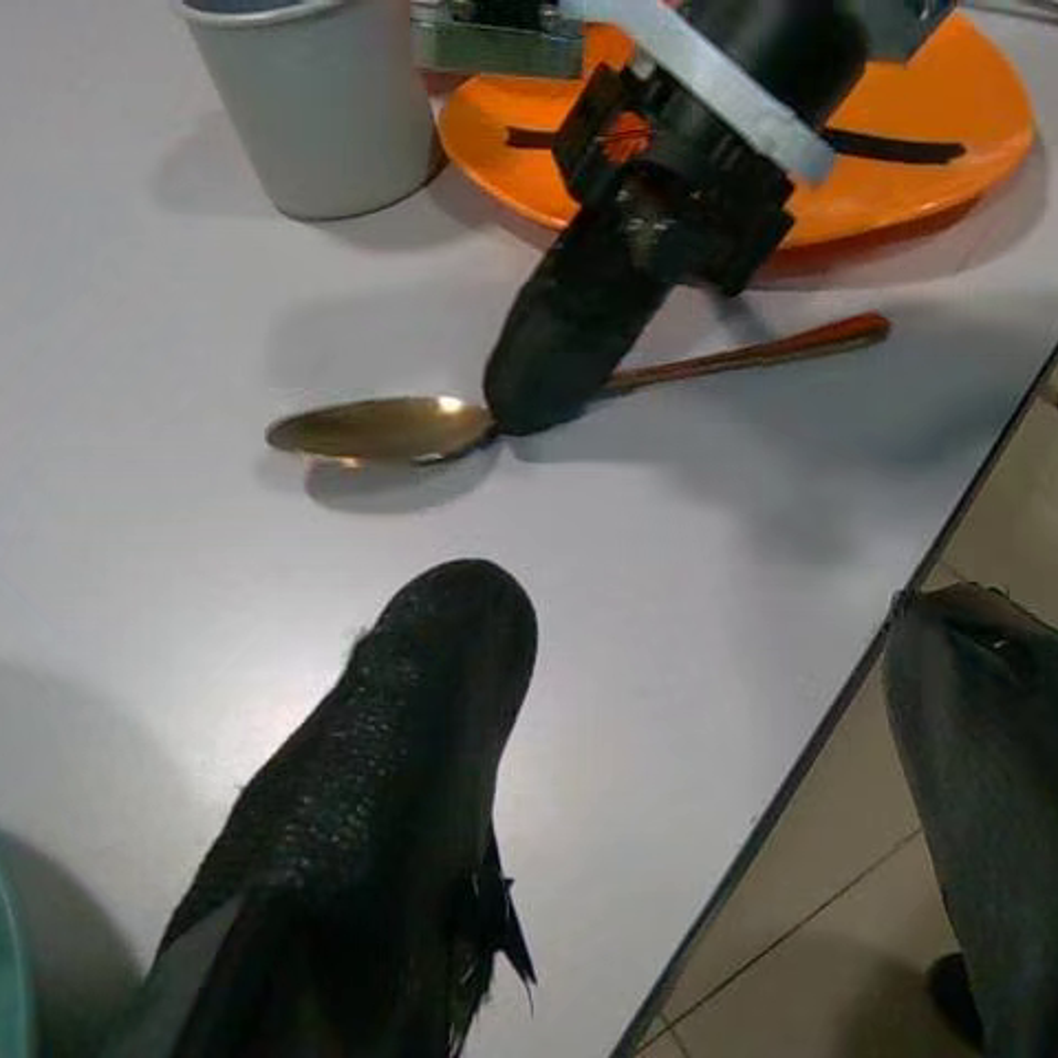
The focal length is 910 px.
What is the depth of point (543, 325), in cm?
25.1
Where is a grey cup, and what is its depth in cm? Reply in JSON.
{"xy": [325, 100], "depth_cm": 32.2}
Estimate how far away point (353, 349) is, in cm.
31.4
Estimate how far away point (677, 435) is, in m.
0.276
